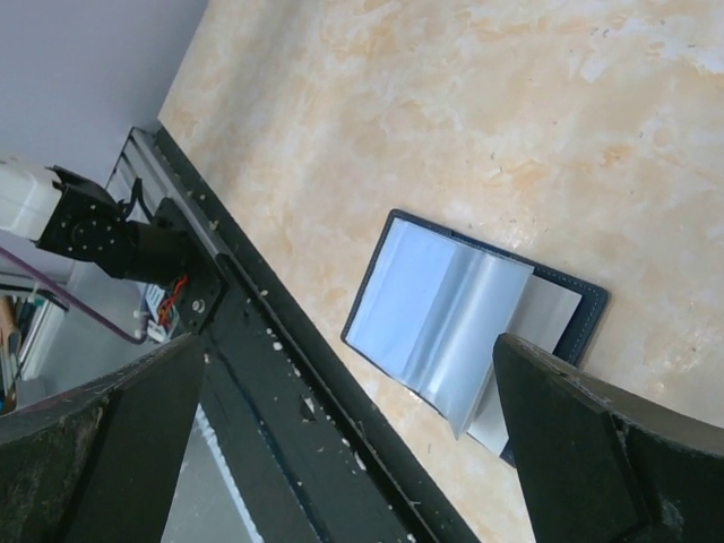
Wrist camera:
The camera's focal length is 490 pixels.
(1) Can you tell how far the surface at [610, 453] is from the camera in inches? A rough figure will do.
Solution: 3 inches, roughly.
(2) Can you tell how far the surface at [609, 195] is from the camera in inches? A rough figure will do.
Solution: 10 inches, roughly.
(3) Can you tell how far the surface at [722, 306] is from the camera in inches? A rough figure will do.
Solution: 8 inches, roughly.
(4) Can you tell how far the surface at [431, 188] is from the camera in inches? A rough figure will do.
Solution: 13 inches, roughly.
